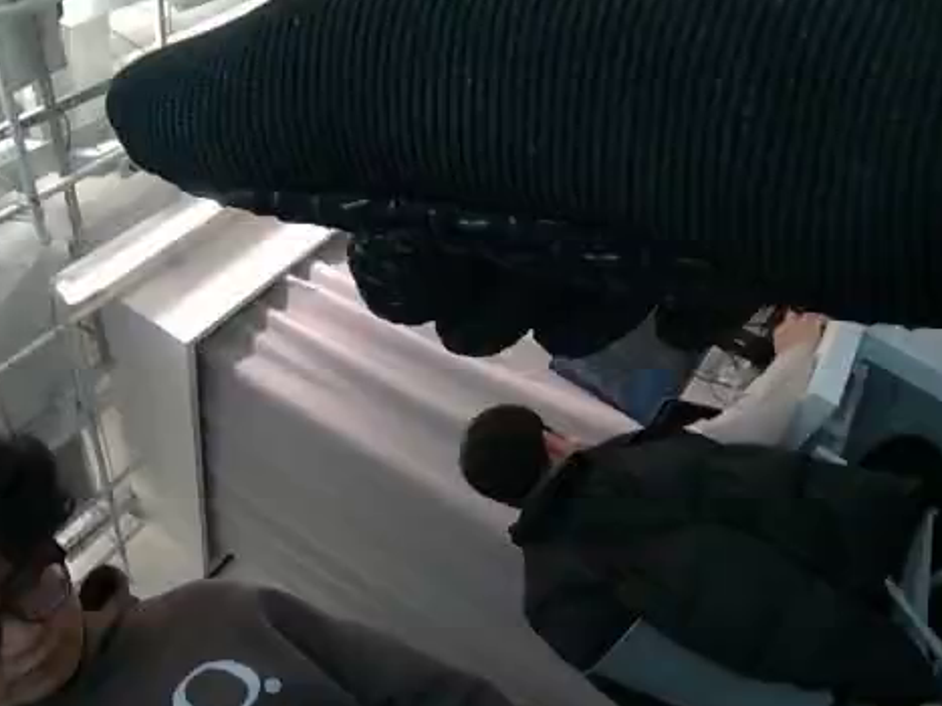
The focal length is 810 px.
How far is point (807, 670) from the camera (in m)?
1.10
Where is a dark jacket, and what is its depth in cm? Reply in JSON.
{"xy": [755, 553], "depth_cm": 113.4}
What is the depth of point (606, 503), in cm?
127.2
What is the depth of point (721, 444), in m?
1.21
